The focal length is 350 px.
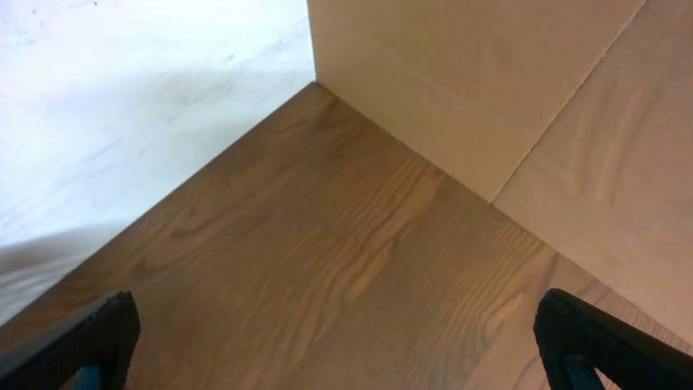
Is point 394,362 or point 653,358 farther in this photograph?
point 394,362

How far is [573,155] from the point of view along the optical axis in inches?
15.87

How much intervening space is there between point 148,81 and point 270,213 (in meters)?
0.258

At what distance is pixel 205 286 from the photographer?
1.744ft

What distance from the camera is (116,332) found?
8.8cm

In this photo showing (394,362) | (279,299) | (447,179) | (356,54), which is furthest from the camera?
(447,179)

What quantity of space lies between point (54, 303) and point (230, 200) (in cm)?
29.8

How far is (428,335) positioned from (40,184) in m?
0.540

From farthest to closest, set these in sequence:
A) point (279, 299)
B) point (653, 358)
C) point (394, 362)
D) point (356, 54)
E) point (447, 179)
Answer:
point (447, 179) > point (356, 54) > point (279, 299) > point (394, 362) > point (653, 358)

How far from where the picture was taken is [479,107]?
1.489ft

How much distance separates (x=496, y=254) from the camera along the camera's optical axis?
54.2 centimetres

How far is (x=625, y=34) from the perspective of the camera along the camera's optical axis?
0.289 metres

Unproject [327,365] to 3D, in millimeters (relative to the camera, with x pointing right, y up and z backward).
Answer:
(-22, -234, -477)

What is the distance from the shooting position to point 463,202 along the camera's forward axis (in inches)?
23.03

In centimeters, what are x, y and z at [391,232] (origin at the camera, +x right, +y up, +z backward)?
(7.7, -6.2, -56.4)

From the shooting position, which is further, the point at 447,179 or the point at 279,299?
the point at 447,179

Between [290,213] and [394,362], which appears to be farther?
[290,213]

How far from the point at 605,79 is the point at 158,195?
2.060 ft

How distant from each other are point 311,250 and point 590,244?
0.399 m

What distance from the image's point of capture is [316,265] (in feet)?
1.777

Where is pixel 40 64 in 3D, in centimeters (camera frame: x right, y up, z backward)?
(-31.1, 13.2, -35.7)

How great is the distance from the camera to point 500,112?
43.5 centimetres

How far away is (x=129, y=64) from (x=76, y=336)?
0.447 m
